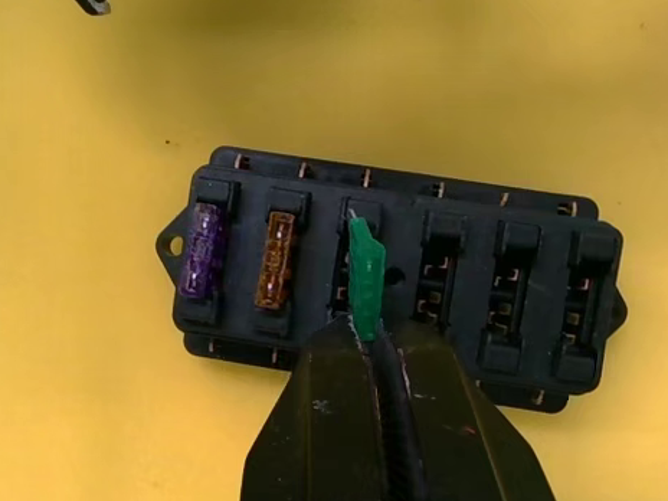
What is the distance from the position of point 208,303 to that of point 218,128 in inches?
1.90

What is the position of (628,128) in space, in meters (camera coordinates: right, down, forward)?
(0.070, -0.029, 0.137)

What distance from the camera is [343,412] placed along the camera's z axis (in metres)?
0.07

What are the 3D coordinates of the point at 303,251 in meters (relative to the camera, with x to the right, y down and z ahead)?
(-0.006, 0.000, 0.116)

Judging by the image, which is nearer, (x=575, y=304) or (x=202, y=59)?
(x=575, y=304)

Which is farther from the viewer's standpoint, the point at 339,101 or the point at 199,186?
the point at 339,101

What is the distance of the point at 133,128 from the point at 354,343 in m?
0.08

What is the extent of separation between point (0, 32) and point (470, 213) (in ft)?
0.41

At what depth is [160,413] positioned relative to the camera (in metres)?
0.13

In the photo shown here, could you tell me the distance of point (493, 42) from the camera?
0.14 metres

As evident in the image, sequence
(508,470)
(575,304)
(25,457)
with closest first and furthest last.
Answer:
(508,470) → (575,304) → (25,457)

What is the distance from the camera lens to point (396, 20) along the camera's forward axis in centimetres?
14.1

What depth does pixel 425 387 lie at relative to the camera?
0.07m

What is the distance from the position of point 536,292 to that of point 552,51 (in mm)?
63

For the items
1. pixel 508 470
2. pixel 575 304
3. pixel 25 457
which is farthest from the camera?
pixel 25 457

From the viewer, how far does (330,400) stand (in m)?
0.07

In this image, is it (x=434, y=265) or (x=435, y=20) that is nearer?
(x=434, y=265)

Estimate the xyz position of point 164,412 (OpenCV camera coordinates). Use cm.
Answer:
(-4.1, 4.0, 13.4)

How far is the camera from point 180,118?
14.0 centimetres

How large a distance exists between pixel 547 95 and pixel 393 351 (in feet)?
0.28

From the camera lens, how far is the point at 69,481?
0.14 m

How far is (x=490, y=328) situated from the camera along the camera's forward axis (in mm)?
114

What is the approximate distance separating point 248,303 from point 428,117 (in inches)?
2.50
